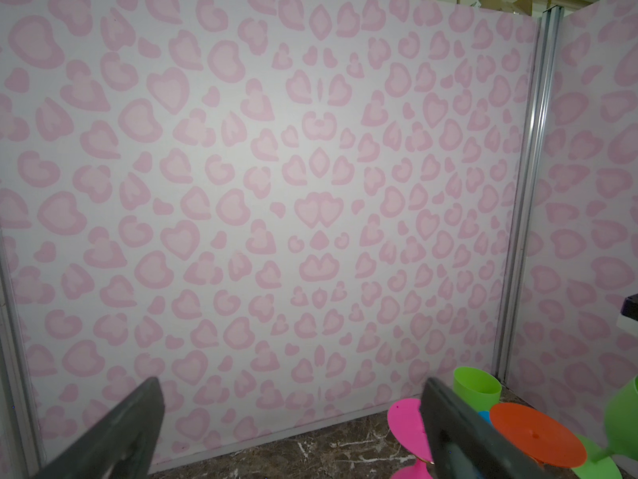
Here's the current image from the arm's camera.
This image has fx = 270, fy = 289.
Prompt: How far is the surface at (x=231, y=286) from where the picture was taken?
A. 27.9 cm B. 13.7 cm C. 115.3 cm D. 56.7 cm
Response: D

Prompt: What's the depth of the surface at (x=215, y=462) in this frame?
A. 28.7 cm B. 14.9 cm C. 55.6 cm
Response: C

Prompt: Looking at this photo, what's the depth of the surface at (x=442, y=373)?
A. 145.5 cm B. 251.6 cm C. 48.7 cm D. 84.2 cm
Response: D

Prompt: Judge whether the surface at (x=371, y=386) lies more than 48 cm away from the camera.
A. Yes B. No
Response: A

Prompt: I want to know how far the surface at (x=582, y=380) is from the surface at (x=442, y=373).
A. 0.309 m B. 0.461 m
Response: A

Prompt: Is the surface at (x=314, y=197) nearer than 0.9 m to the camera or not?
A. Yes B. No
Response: A

